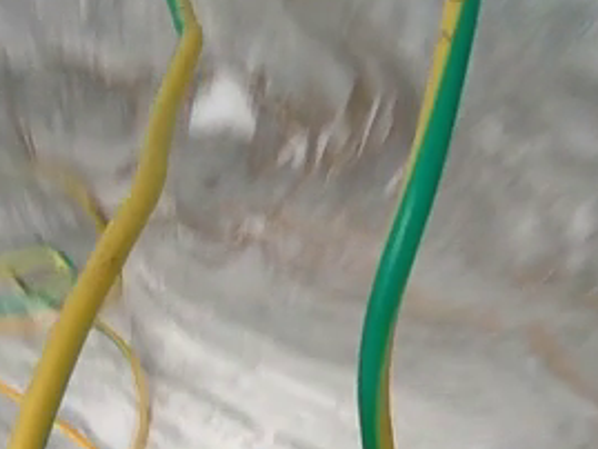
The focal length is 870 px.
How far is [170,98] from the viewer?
250 millimetres

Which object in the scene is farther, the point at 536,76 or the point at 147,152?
the point at 147,152

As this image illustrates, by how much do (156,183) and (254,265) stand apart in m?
0.038

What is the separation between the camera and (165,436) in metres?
0.236

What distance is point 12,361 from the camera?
26.2 cm

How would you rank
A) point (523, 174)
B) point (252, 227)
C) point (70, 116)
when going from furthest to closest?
1. point (70, 116)
2. point (252, 227)
3. point (523, 174)

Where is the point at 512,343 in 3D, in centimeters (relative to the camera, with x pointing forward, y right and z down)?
(20.1, 5.0, 2.8)

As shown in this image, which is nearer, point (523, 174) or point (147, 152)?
point (523, 174)

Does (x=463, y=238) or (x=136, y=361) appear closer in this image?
(x=463, y=238)

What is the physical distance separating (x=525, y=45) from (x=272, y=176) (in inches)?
2.95

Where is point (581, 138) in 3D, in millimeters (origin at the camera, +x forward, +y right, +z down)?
(203, 68, -21)

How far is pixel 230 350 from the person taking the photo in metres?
0.232

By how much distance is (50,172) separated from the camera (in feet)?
0.882

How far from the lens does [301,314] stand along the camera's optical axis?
0.226 metres

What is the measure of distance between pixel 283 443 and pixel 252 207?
0.205 feet

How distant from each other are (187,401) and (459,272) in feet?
0.265

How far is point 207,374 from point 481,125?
0.318ft

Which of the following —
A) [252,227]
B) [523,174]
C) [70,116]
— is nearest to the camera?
[523,174]

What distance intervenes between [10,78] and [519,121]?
0.536 feet

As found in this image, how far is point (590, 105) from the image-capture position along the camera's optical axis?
20.4 centimetres

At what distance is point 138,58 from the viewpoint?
26.3cm

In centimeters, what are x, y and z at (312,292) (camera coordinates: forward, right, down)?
(22.5, 0.4, 1.7)

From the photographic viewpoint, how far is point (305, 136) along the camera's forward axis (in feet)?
0.770
